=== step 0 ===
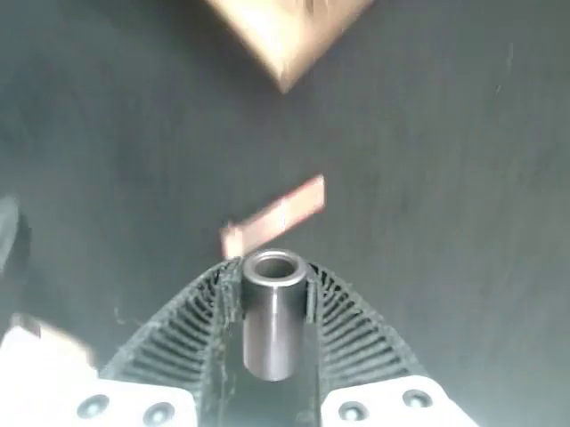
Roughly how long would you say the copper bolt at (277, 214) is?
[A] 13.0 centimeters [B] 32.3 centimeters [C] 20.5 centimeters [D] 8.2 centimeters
[D] 8.2 centimeters
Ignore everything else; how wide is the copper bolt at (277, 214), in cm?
2.1 centimeters.
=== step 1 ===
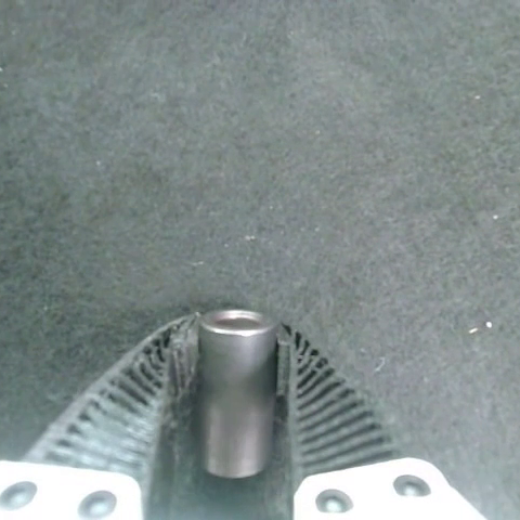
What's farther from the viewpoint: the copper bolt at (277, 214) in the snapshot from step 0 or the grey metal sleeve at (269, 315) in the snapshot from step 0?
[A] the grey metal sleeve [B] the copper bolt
[B] the copper bolt
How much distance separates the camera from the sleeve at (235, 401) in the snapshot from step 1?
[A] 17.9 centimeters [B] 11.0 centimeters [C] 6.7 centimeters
[B] 11.0 centimeters
